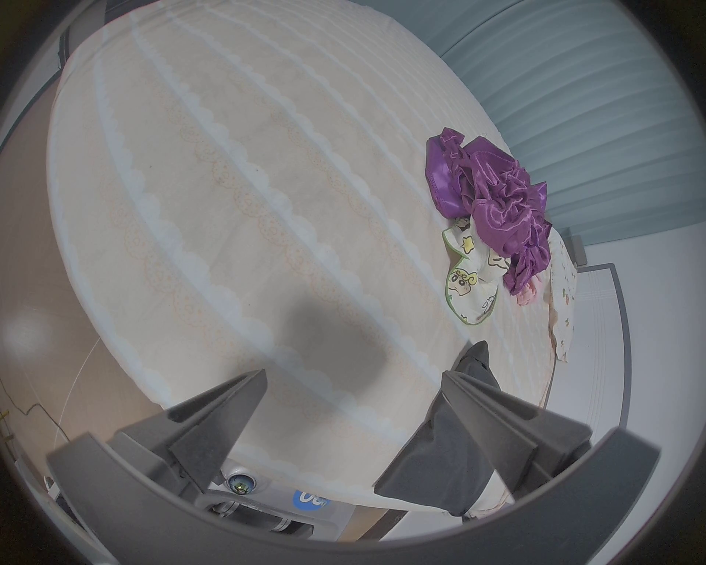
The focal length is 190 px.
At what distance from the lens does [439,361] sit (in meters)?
0.20

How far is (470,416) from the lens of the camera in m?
0.06

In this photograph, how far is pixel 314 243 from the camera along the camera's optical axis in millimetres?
143

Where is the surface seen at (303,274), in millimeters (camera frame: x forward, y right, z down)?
(136, -35, -5)

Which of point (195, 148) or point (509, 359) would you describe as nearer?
point (195, 148)

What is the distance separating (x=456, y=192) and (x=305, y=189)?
19.2cm

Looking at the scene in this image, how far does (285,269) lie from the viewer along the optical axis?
5.12 inches

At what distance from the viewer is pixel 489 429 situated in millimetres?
49

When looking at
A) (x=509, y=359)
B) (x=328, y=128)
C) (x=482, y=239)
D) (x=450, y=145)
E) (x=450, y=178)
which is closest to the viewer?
(x=328, y=128)

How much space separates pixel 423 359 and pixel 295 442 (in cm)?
14.4

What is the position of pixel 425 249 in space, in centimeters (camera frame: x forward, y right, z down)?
(20.5, 8.3, -3.7)

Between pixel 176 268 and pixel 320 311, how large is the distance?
10.3cm

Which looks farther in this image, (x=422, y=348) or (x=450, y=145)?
(x=450, y=145)

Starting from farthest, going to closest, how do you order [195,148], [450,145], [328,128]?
[450,145]
[328,128]
[195,148]

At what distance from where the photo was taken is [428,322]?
0.646 feet

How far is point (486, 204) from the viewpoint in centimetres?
17.2

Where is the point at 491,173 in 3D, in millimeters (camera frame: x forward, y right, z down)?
(196, 186, -145)

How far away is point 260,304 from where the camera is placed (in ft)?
0.39

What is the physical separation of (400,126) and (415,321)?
26.5 cm

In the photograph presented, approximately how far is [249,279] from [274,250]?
26 mm

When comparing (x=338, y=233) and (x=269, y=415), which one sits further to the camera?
(x=338, y=233)

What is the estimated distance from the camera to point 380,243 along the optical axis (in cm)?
17.5

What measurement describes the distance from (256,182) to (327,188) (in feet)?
0.19
